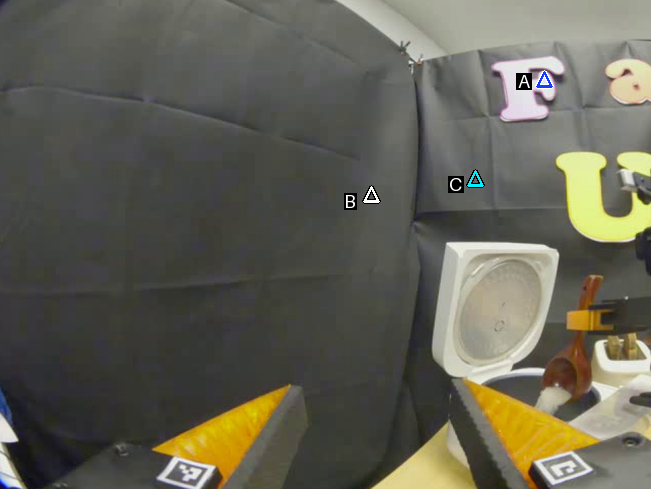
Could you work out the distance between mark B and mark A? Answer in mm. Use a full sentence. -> Mark B and mark A sit about 878 millimetres from each other.
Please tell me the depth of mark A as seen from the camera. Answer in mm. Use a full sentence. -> The camera sees mark A at a depth of 881 millimetres.
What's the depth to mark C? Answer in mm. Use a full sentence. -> From the viewpoint of this photo, mark C is 1056 millimetres away.
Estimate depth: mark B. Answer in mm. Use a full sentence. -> The photo places mark B at a depth of 1072 millimetres.
